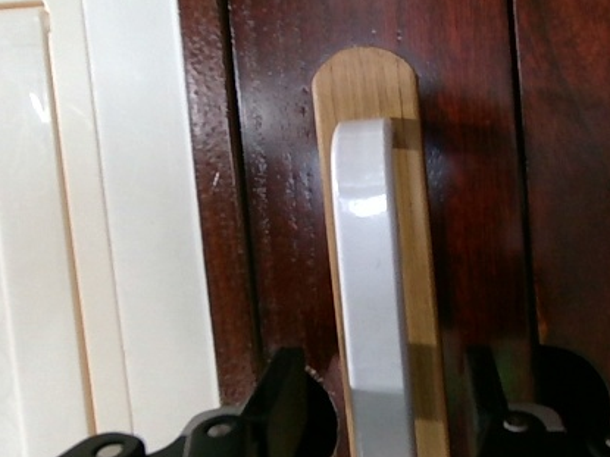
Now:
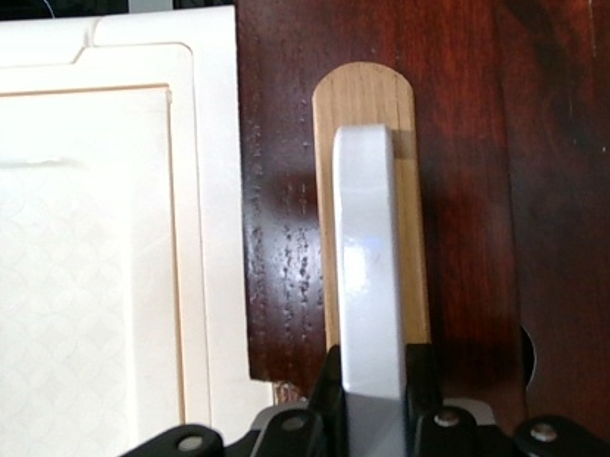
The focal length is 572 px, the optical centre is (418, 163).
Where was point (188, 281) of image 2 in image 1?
[95, 299]
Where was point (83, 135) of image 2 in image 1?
out of view
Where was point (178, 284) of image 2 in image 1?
[80, 303]
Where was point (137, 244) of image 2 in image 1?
[16, 246]
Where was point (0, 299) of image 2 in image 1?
out of view
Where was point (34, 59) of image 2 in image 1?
out of view
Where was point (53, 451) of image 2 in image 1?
out of view
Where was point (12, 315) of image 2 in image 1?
out of view
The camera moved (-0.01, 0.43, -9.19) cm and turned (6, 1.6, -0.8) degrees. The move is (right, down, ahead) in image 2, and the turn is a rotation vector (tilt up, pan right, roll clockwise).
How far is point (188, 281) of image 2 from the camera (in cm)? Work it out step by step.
In image 1: (95, 299)
Lens distortion: small
Without the rotation = (95, 299) rotated by (-6, -1.6, 0.8) degrees = (61, 362)
Disparity in x = 61 - 188 = -127 px
Pixels from centre = 61 - 418 = -357 px
Depth = (focal length · move right - pixels from centre · move ahead) / disparity = (572 · (-0.01) - (-357) · (-9.19)) / (-127) = (-5.72 - 3280.83) / (-127) = -3286.55 / (-127) = 25.9 cm
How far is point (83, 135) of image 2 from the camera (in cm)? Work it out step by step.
In image 1: out of view, so can't triangulate
Depth by eye ≈ 25.9 cm
